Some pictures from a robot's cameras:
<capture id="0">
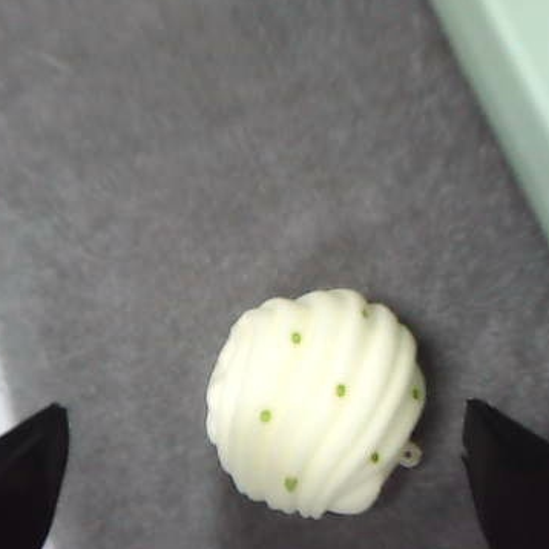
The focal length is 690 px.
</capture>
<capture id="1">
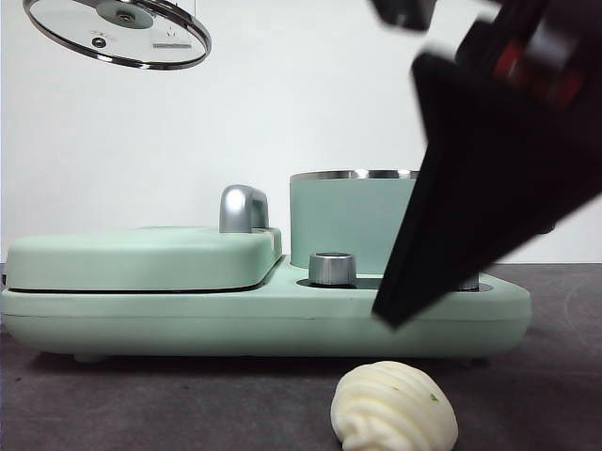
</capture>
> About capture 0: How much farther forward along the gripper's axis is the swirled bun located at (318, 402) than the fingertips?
1.3 inches
